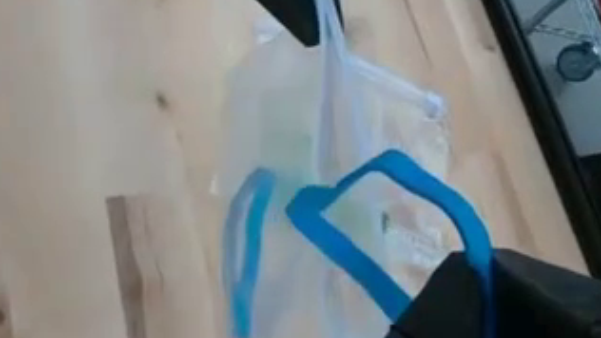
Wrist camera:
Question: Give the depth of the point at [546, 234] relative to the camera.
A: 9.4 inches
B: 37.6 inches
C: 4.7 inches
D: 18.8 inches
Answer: D

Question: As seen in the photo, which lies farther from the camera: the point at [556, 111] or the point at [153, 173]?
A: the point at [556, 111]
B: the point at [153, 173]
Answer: A

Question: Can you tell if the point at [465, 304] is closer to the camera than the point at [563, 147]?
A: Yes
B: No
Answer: A

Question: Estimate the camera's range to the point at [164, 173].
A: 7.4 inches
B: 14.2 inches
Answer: B

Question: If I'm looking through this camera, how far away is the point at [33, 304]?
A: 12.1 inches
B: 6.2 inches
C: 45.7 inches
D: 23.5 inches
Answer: A

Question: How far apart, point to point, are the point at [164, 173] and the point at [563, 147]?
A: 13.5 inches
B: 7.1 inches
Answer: A

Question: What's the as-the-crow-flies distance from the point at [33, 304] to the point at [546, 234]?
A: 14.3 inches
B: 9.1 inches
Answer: A

